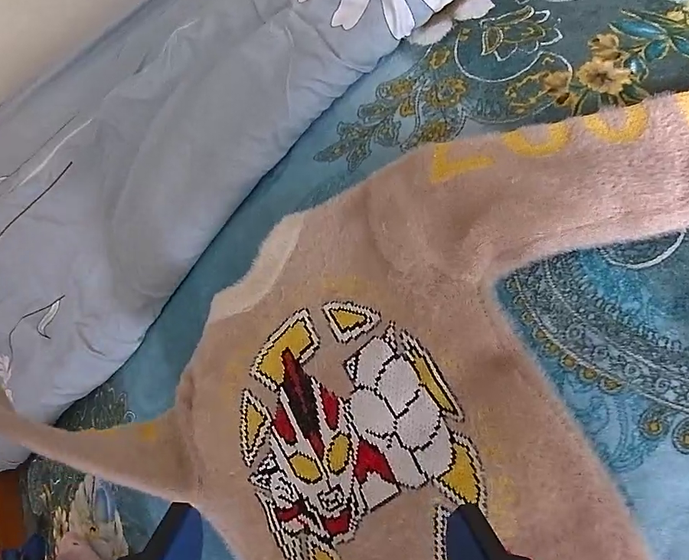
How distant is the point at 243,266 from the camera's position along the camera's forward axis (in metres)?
0.511

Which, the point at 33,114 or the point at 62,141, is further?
the point at 33,114

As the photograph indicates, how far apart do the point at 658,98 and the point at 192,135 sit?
0.506m

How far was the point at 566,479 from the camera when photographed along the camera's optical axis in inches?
9.40

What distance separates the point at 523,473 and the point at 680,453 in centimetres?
10.5

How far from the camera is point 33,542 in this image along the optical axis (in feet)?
1.527

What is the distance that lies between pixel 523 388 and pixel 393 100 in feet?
1.008

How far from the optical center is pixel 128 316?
1.919 feet

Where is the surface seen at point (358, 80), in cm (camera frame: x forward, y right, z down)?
(48.6, 1.7, -22.2)

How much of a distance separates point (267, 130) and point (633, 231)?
382 millimetres

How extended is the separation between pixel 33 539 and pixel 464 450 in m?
0.596

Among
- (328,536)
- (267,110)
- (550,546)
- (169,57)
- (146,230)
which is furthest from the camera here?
(169,57)

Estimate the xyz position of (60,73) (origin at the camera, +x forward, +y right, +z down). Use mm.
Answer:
(819, -591, -487)

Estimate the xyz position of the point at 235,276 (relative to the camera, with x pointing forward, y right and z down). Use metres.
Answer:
(0.514, -0.120, -0.005)

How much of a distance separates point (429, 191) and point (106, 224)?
51.4 cm

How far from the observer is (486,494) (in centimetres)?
26.6

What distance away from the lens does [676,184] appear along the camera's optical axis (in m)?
0.252

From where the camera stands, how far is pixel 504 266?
0.306m

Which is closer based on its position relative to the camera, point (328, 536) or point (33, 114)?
point (328, 536)

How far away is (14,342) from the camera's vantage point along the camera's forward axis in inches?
26.91

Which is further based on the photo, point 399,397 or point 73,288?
point 73,288

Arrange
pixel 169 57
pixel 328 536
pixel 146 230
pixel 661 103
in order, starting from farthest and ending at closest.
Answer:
pixel 169 57 > pixel 146 230 > pixel 328 536 > pixel 661 103

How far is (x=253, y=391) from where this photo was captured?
409mm
